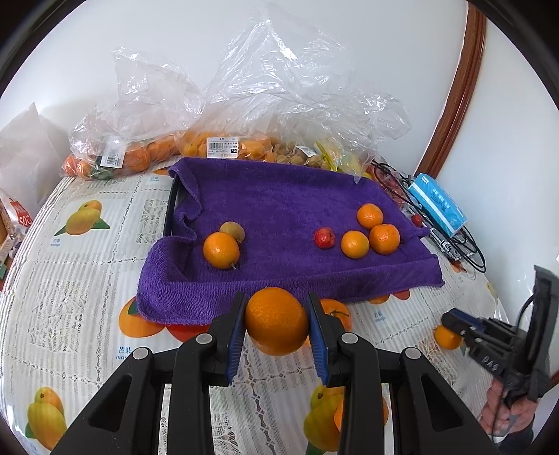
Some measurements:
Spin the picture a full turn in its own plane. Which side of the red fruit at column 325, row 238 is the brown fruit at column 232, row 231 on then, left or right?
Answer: left
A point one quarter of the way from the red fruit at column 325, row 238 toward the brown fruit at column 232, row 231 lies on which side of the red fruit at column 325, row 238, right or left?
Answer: left
